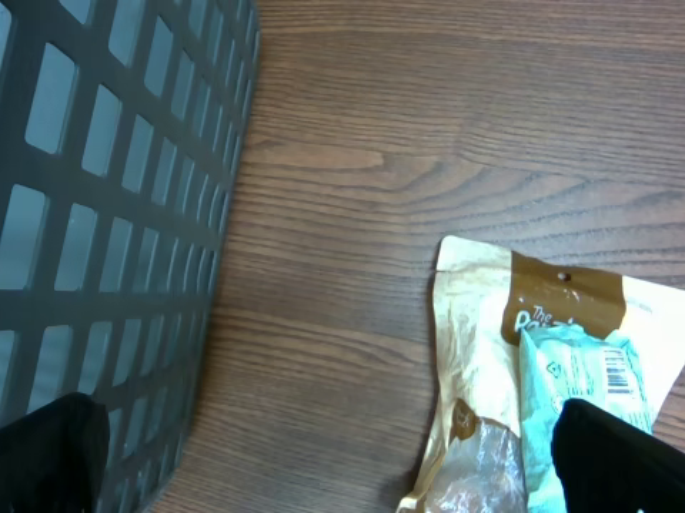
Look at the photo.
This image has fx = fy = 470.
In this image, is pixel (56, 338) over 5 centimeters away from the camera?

yes

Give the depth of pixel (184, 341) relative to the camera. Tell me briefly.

25.0 centimeters or so.

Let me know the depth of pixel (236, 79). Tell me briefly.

Approximately 26.0 centimeters.

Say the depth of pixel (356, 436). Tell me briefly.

That's 30.3 centimeters.

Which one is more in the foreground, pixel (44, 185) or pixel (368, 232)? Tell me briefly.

Closer: pixel (44, 185)

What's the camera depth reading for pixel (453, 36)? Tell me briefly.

32.2 centimeters.

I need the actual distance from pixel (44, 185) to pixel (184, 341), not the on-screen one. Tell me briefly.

Somewhere around 15.1 centimeters.

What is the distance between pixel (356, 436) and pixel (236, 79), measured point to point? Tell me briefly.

23.4 centimeters

